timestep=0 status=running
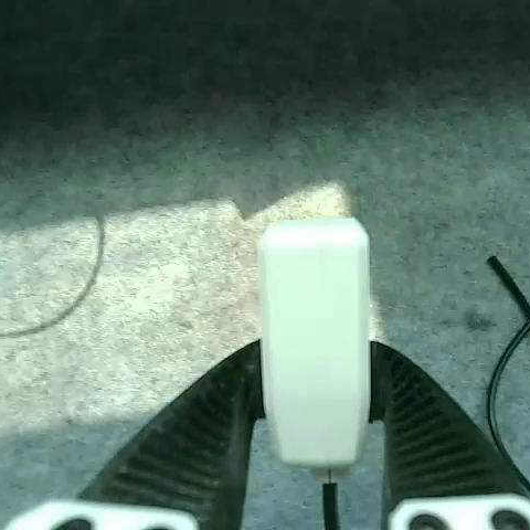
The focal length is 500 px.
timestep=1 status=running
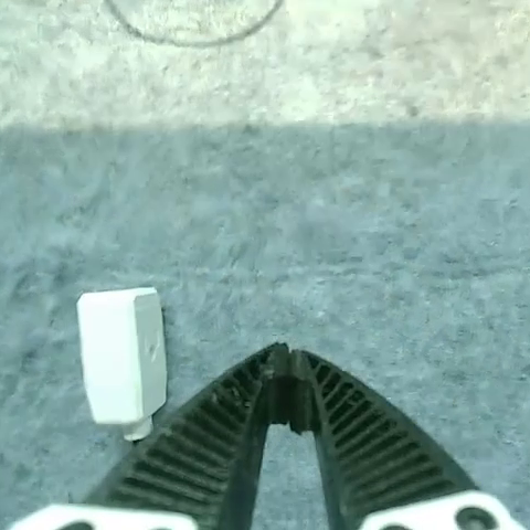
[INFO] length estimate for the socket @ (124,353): 6 centimeters.
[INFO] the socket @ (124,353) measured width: 3 centimeters.
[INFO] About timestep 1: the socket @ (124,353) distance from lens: 18 centimeters.
